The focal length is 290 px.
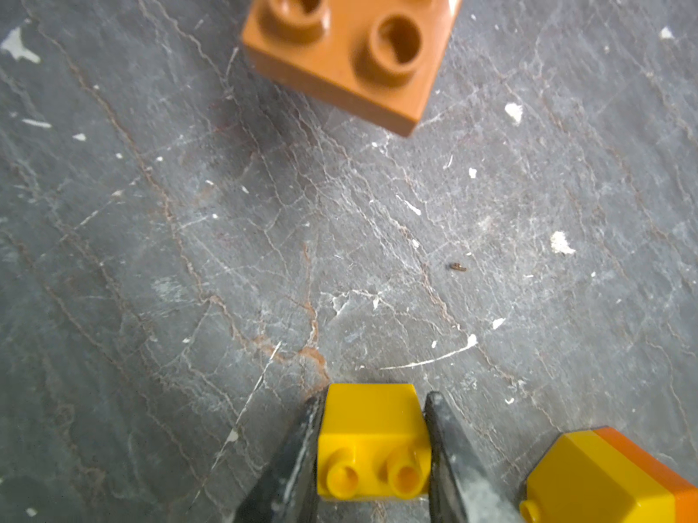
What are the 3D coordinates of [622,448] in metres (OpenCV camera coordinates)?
(0.101, 0.065, 0.102)

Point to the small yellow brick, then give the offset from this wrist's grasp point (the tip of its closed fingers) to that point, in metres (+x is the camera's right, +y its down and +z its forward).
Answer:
(373, 442), offset (-0.001, -0.001, -0.016)

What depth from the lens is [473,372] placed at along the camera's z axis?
0.363 feet

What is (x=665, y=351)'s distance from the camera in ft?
0.369

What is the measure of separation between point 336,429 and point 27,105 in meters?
0.134

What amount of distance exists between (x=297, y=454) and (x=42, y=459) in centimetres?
9.9

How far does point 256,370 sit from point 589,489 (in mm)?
120

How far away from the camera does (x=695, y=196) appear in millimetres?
108

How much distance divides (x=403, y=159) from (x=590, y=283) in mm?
88

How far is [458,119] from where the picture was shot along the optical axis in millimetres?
103

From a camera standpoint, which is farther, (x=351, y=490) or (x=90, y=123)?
(x=90, y=123)

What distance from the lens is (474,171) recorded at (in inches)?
4.13

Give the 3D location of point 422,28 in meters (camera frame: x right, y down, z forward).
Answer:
(0.011, -0.033, 0.043)

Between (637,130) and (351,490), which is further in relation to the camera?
(637,130)

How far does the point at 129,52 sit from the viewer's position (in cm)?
9.9

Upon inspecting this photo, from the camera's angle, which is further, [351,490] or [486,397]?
[486,397]

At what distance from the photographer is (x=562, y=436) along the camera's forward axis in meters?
0.113

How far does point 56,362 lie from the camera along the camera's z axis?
106 mm
